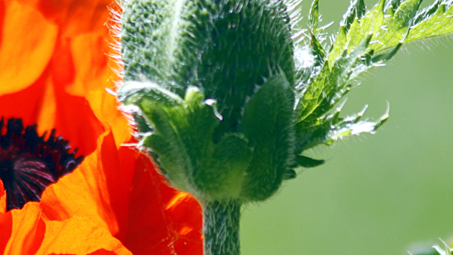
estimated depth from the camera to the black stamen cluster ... 323 mm
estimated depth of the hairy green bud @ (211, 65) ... 243 mm
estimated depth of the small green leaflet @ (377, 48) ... 251 mm
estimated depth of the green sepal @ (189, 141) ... 240 mm
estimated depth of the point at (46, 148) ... 333 mm
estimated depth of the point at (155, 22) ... 246 mm
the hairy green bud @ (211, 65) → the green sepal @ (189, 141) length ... 14 mm
